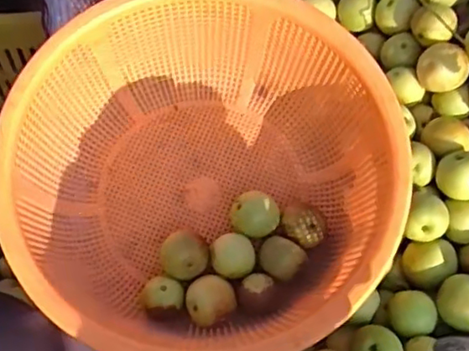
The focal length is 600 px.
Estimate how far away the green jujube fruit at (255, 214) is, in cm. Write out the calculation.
Edges: (229, 214), (280, 214)
Real size ≈ 3.7 cm
Apparent size = 280 − 229 = 51 px
Distance from the camera = focal length × real size ÷ apparent size = 600 × 3.7 ÷ 51 = 43.5 cm
